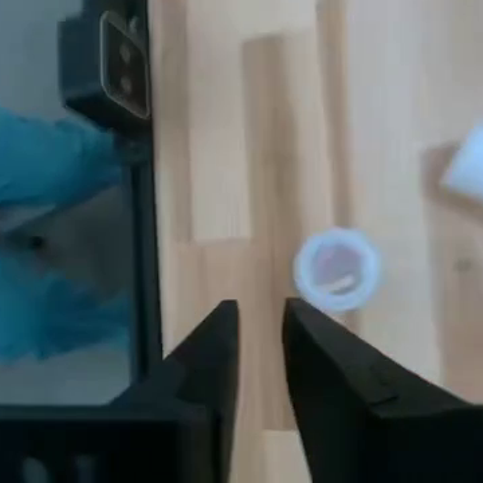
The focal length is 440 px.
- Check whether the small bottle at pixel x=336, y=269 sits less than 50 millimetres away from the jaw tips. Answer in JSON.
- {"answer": false}
